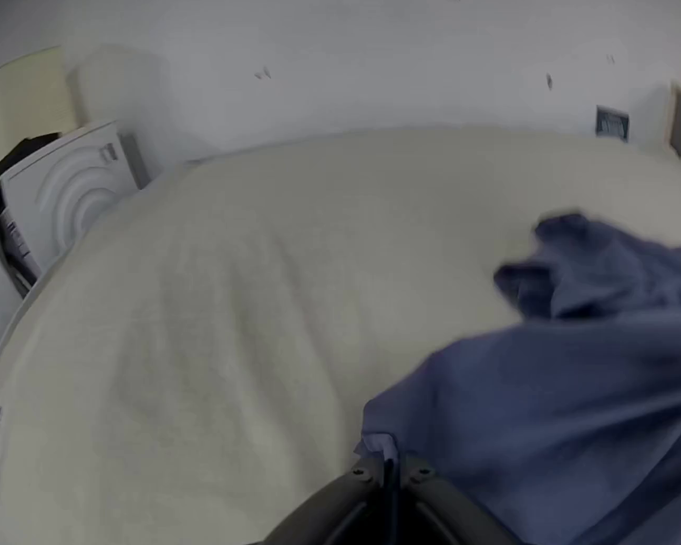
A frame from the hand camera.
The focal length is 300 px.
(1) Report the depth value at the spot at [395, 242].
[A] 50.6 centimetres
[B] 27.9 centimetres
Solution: B
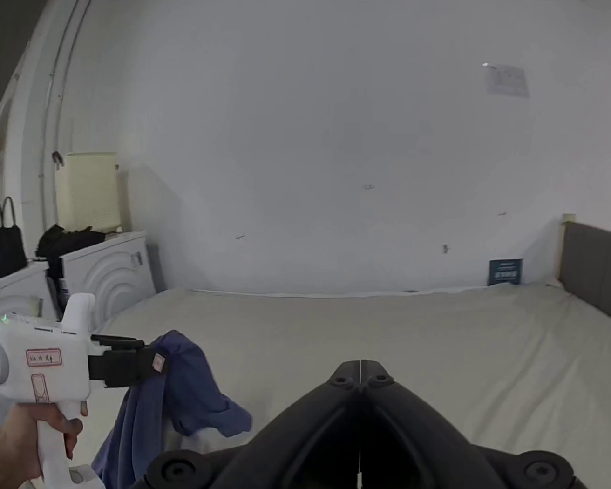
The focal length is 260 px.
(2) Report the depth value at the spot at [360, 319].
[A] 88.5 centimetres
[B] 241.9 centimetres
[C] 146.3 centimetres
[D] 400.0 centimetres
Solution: A
